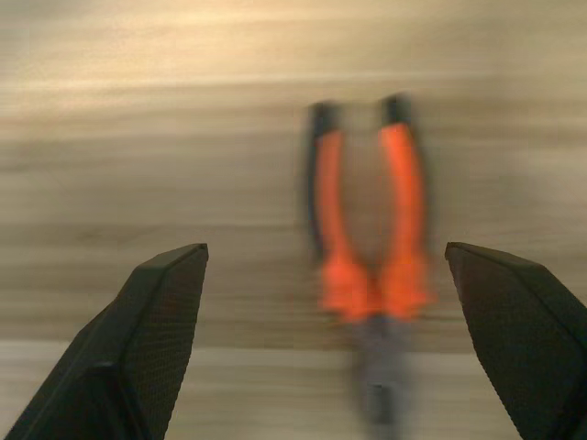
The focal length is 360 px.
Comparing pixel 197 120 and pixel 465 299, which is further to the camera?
pixel 197 120

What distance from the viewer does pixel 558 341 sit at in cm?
6.2

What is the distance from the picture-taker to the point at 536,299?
0.067 m

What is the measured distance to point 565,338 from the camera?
6.0cm

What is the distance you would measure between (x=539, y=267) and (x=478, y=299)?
1.7 centimetres

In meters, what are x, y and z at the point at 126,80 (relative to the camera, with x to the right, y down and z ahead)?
(-0.090, -0.078, 0.197)

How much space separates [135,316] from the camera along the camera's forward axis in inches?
2.48

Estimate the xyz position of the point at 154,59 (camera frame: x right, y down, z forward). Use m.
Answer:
(-0.075, -0.090, 0.198)

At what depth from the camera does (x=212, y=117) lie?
0.622 feet

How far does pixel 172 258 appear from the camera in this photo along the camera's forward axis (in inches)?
3.21

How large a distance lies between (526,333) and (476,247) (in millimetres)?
29

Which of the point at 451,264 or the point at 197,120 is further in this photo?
the point at 197,120

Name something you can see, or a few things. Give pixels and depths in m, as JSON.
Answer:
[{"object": "pliers", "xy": [345, 282], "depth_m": 0.157}]

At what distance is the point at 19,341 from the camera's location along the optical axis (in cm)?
17.6

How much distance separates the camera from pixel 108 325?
0.062 m

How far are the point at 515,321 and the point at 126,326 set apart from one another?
74 millimetres

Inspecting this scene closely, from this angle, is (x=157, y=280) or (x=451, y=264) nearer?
(x=157, y=280)

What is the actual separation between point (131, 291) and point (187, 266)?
0.71 inches
